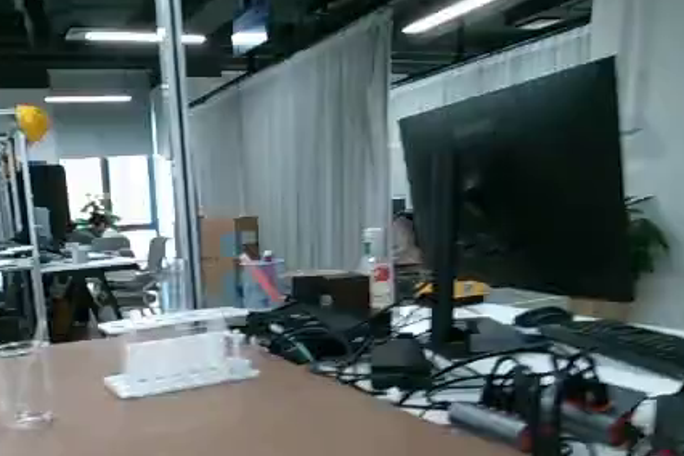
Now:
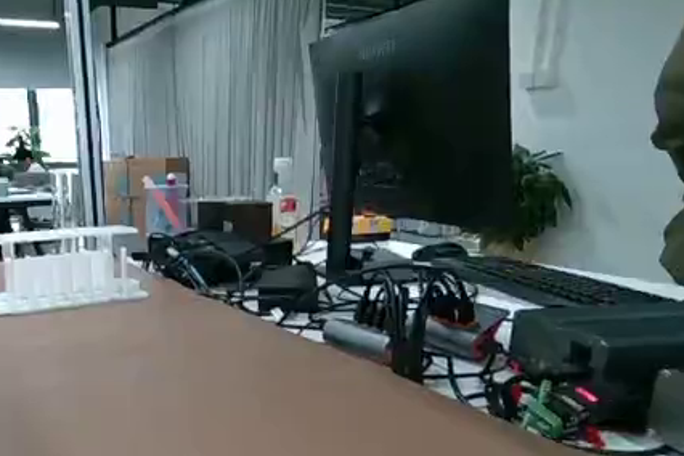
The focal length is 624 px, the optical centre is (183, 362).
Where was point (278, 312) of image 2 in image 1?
[395, 392]
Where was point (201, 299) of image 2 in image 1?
[314, 378]
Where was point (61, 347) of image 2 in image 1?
[192, 434]
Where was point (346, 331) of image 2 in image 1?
[474, 415]
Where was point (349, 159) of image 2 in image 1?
[449, 233]
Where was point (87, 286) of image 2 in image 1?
[202, 367]
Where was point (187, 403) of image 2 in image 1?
out of view
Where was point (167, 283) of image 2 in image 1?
[276, 360]
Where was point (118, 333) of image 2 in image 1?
[242, 417]
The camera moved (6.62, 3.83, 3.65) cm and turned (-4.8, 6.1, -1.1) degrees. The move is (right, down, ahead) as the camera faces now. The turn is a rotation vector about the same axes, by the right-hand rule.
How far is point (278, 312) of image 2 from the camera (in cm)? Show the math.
In image 1: (395, 392)
Lens distortion: small
Without the rotation = (395, 392) rotated by (4.8, -6.1, 1.1) degrees = (323, 343)
Shift in x = 323 - 278 = 45 px
Pixels from centre = 323 - 183 = 140 px
Depth = (focal length * move right - pixels from centre * move ahead) / shift = (624 * 6.62 - 140 * 3.65) / 45 = (4130.88 - 511) / 45 = 3619.88 / 45 = 80.4 cm
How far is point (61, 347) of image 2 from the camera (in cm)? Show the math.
In image 1: (192, 434)
Lens distortion: small
Without the rotation = (192, 434) rotated by (4.8, -6.1, 1.1) degrees = (125, 381)
Shift in x = 125 - 61 = 64 px
Pixels from centre = 125 - 183 = -58 px
Depth = (focal length * move right - pixels from centre * move ahead) / shift = (624 * 6.62 - (-58) * 3.65) / 64 = (4130.88 - (-211.7)) / 64 = 4342.58 / 64 = 67.9 cm
